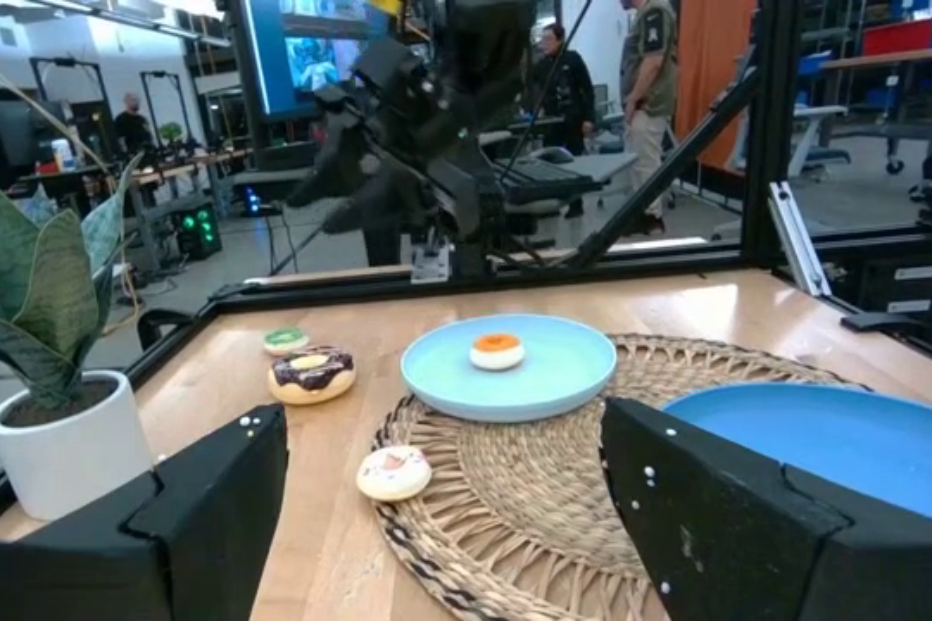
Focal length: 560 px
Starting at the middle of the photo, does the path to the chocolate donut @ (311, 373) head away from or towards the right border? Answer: Away from.
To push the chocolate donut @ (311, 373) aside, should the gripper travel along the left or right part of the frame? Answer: Left.
